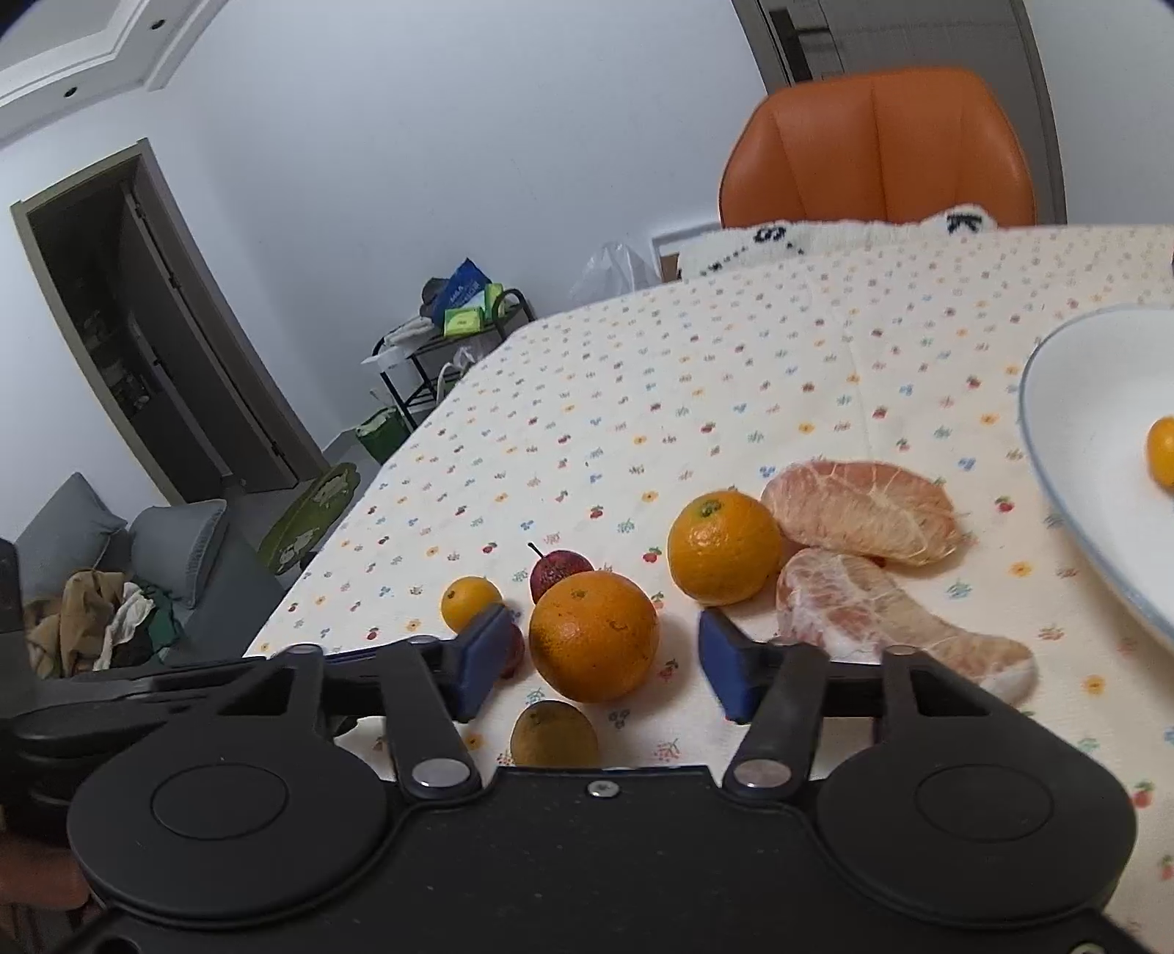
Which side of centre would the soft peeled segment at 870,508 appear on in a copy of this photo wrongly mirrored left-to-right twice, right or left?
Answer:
right
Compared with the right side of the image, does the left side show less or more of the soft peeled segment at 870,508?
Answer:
less
